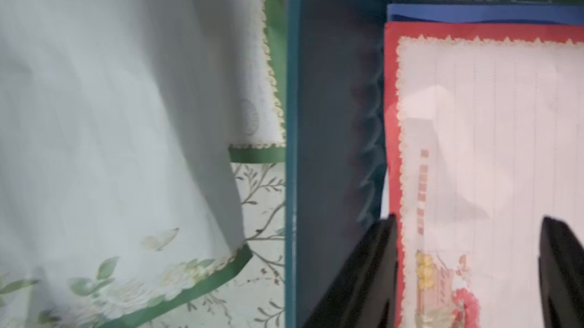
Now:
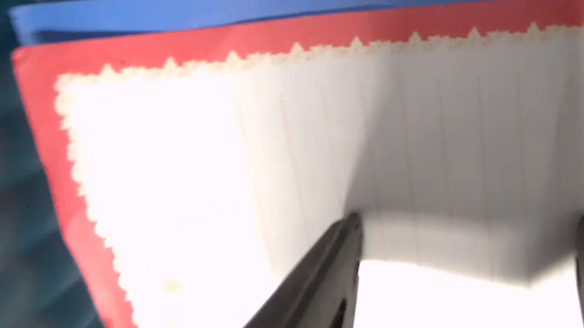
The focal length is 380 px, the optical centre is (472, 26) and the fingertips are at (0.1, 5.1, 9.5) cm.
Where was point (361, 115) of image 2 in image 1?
[534, 79]
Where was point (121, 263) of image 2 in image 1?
[403, 136]
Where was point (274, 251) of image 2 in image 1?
[476, 146]
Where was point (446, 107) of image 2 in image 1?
[581, 81]
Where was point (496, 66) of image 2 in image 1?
out of view
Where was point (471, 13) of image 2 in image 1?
out of view
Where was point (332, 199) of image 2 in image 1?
[510, 124]
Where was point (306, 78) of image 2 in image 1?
[509, 55]
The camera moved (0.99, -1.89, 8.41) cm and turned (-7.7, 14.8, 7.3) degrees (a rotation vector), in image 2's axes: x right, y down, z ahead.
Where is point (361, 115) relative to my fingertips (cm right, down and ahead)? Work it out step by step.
Match in image 1: (534, 79)
Lens distortion: small
With the camera's turn undone = (534, 79) rotated by (7.7, -14.8, -7.3) degrees = (438, 25)
Parallax in y = 25 - 115 = -90 px
Pixels from centre = 25 - 26 = -1 px
Depth = (focal length * move down - pixels from centre * move ahead) / parallax = (380 * (-1.89) - (-1) * 8.41) / (-90) = (-718.2 - (-8.41)) / (-90) = -709.79 / (-90) = 7.9 cm
Right of the camera = (x - centre x) * depth / focal length = (361 - 472) * 7.9 / 380 = -2.3 cm
Down from the camera = (y - centre y) * depth / focal length = (115 - 26) * 7.9 / 380 = 1.9 cm
From the fingertips = (right, down, depth) - fingertips = (-2.3, 1.9, 7.9) - (0.1, 5.1, 9.5) = (-2.4, -3.2, -1.6) cm
Between the fingers? no
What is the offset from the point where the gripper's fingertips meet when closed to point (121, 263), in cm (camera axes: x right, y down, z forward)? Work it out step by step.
Match in image 1: (403, 136)
Lens distortion: small
With the camera's turn undone = (403, 136) rotated by (7.7, -14.8, -7.3) degrees = (311, 103)
Parallax in x = 311 - 121 = 190 px
Pixels from centre = 311 - 472 = -161 px
Depth = (focal length * move right - pixels from centre * move ahead) / parallax = (380 * 0.99 - (-161) * 8.41) / 190 = (376.2 - (-1354.01)) / 190 = 1730.21 / 190 = 9.1 cm
Right of the camera ≈ -8.4 cm
Down from the camera ≈ 5.3 cm
From the fingertips = (right, down, depth) - fingertips = (-8.4, 5.3, 9.1) - (0.1, 5.1, 9.5) = (-8.5, 0.2, -0.4) cm
Between the fingers? no
